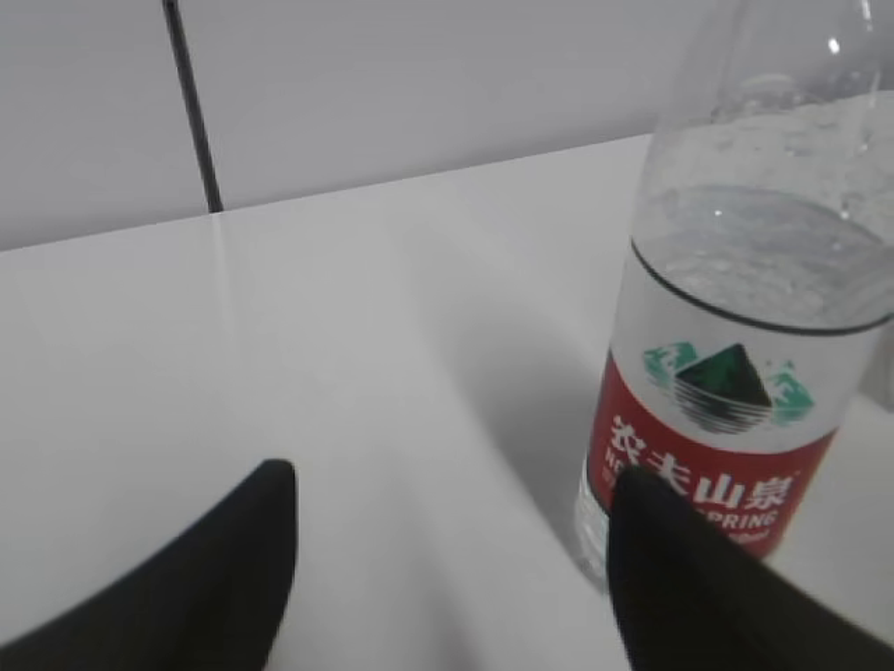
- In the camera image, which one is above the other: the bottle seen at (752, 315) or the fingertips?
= The bottle seen at (752, 315)
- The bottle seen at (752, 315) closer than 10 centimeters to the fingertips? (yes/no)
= Yes
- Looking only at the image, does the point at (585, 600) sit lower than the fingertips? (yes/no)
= Yes
